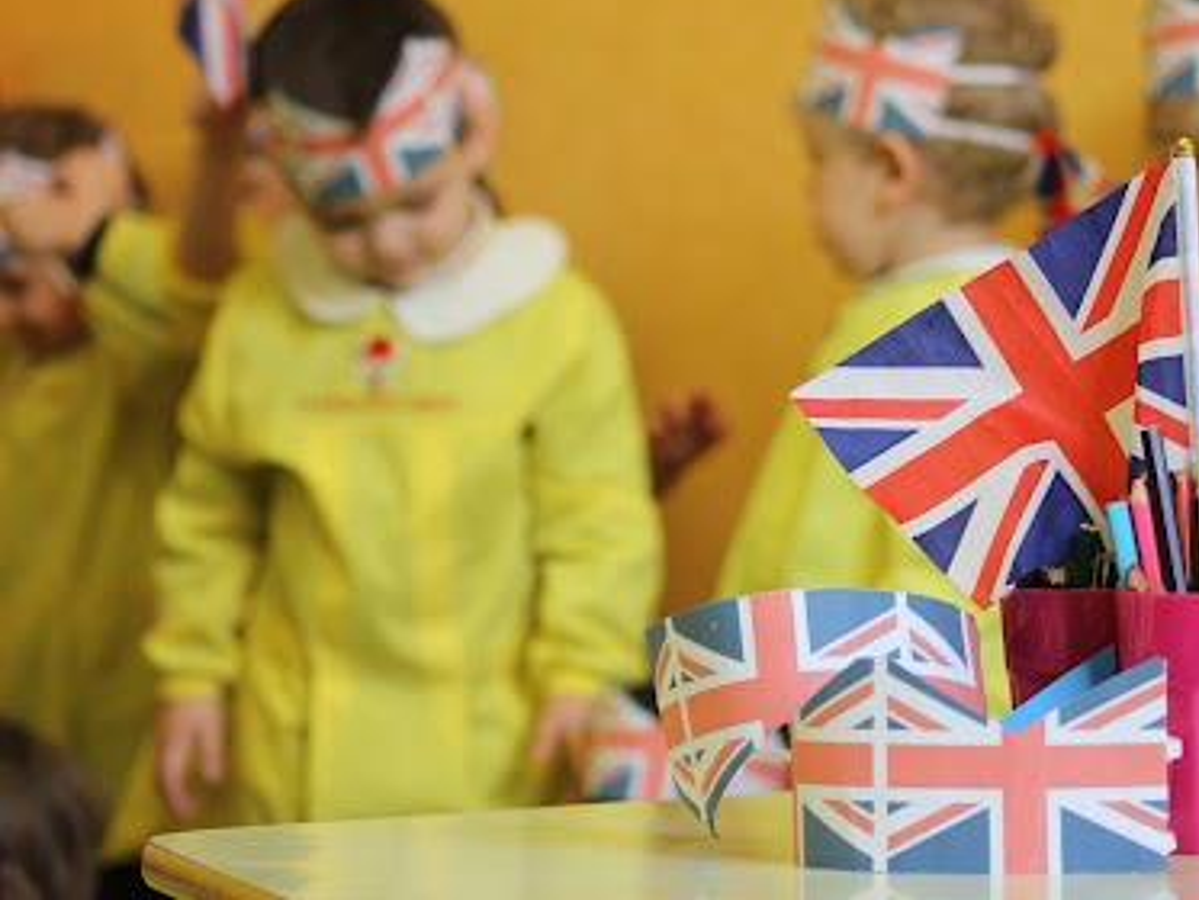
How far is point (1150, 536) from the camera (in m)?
2.581
